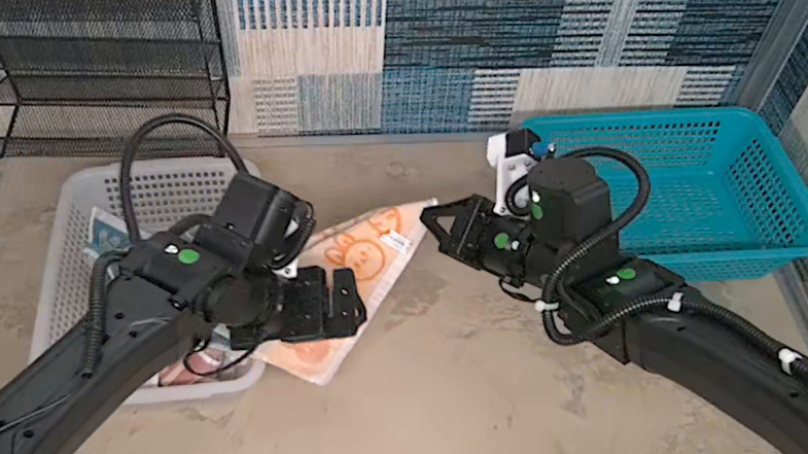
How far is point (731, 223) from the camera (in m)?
1.119
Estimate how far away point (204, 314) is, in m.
0.578
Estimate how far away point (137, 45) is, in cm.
113.2
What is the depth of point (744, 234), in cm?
109.5
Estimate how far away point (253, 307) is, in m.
0.666
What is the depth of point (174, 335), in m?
0.552
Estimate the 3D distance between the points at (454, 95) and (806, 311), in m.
0.582
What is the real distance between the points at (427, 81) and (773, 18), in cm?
49.1
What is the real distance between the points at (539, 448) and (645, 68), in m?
0.611
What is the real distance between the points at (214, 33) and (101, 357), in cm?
64.9
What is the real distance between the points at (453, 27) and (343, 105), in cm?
21.1
